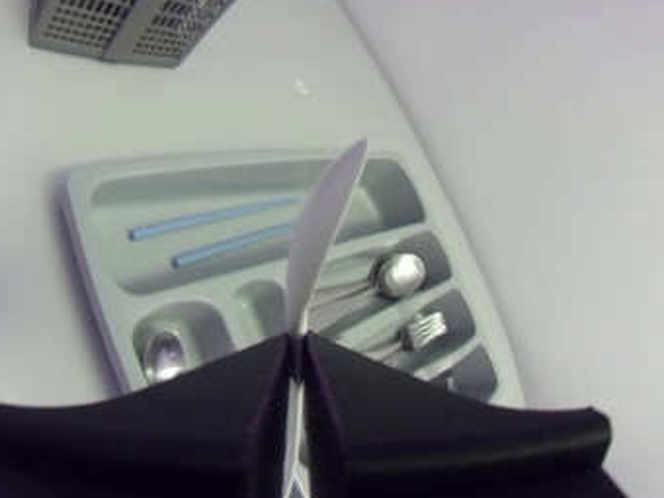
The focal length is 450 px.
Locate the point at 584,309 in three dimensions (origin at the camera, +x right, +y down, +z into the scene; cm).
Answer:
(38.8, 9.6, 59.8)

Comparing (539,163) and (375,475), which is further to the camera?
(539,163)

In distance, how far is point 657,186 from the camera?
50.9 cm

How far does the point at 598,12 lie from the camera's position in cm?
50.9

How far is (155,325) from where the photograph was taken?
0.241 metres

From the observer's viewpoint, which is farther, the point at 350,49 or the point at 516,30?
the point at 350,49

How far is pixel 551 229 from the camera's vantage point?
617 millimetres

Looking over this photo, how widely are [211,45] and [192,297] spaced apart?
297 mm

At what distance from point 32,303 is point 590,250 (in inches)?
26.39

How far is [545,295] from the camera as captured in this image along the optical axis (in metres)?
0.634

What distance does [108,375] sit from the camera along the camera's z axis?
0.220 m

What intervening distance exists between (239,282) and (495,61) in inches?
22.54

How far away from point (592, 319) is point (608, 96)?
0.331m

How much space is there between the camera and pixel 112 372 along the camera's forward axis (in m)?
0.223

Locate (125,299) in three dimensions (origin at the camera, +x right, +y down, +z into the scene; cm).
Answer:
(-10.6, 2.7, 21.3)

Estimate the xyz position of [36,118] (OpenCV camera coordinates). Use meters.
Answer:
(-0.197, -0.086, 0.240)

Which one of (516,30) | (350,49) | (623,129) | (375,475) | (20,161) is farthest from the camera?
(350,49)

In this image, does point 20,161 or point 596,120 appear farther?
point 596,120

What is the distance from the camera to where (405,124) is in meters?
0.695

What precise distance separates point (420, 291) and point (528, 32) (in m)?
0.462

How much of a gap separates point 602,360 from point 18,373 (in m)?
0.718

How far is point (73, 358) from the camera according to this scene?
8.20 inches

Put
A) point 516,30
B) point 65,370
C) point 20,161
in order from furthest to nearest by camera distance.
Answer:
1. point 516,30
2. point 20,161
3. point 65,370
